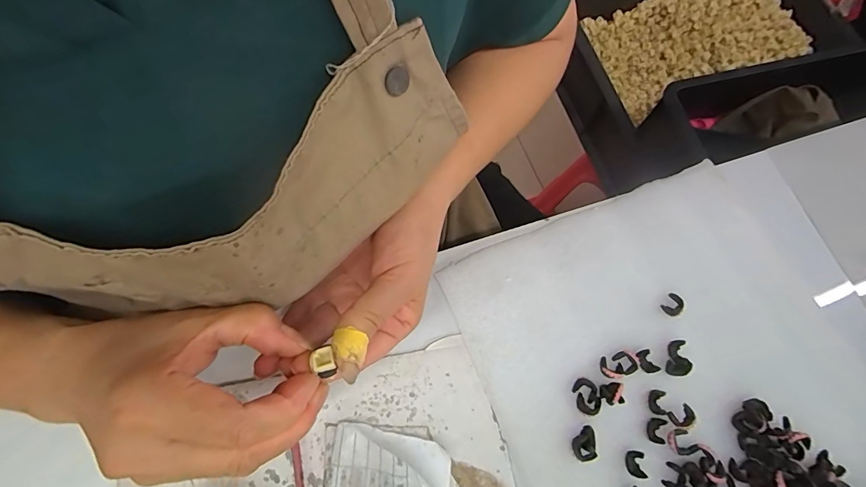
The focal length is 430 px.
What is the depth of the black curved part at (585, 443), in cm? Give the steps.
Endpoints: (584, 425), (584, 462)
True size ≈ 2.3 cm
Apparent size = 462 − 425 = 37 px
Distance from the camera = focal length × true size / apparent size = 430 × 2.3 / 37 = 26.7 cm
